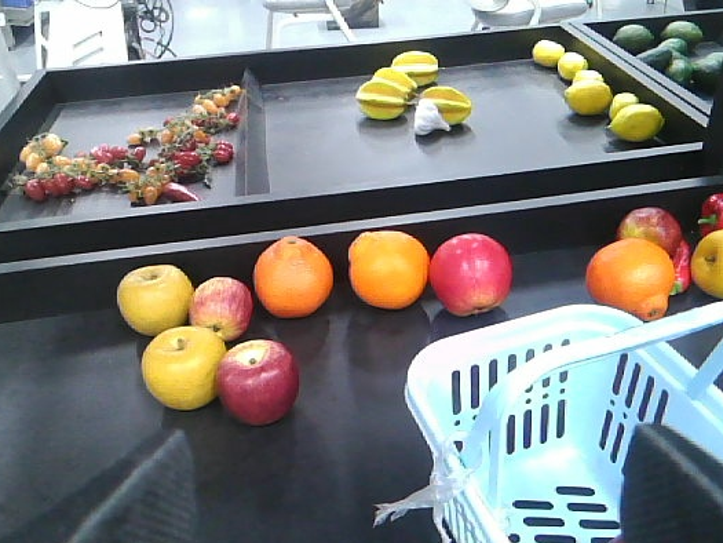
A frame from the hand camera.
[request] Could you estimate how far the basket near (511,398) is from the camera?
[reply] 35.6 cm
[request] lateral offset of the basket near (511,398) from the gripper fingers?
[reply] right 5.4 cm
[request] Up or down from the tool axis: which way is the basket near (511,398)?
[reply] down
